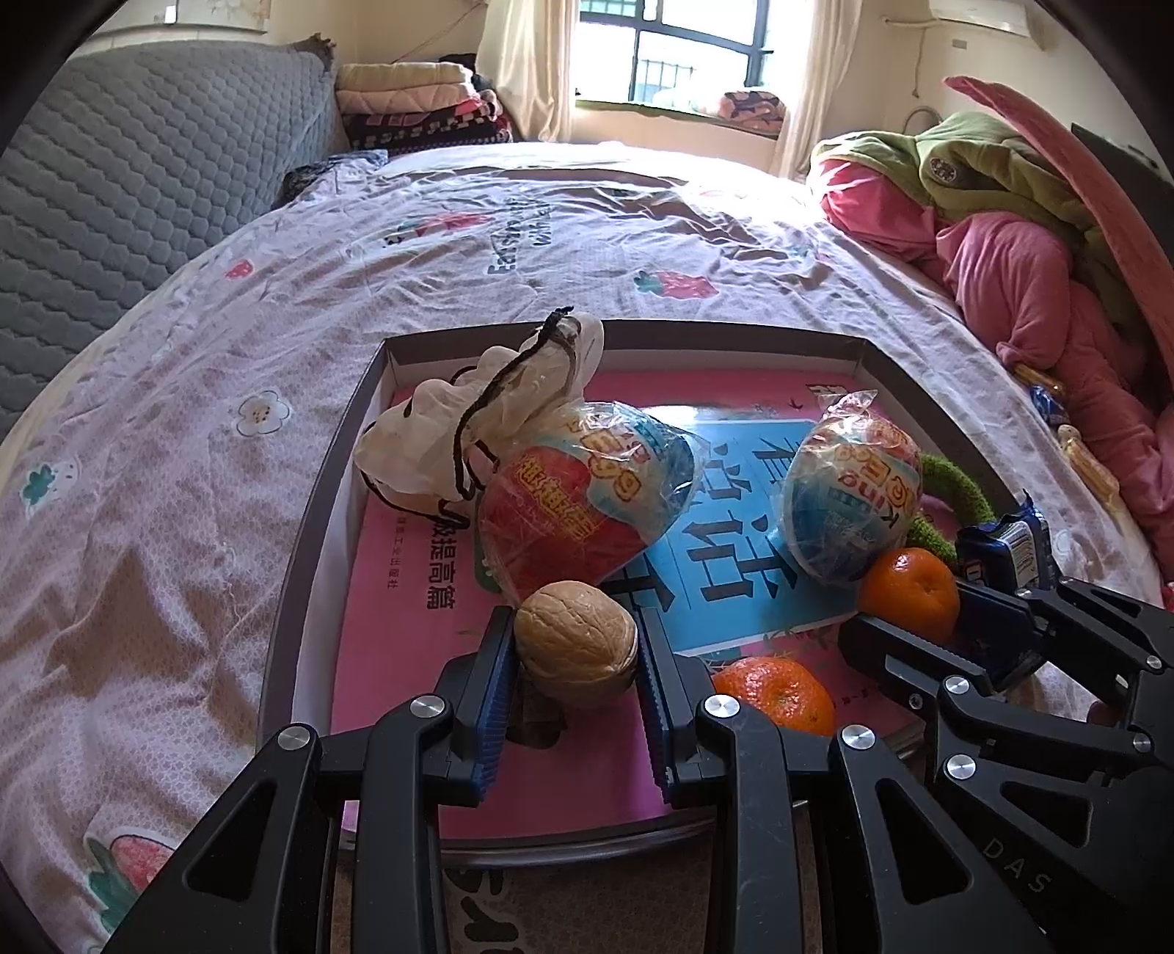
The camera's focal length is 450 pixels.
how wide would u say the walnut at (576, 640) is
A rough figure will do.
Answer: ~0.03 metres
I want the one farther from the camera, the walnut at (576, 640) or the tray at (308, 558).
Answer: the tray
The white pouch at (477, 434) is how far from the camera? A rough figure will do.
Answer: ~0.13 metres
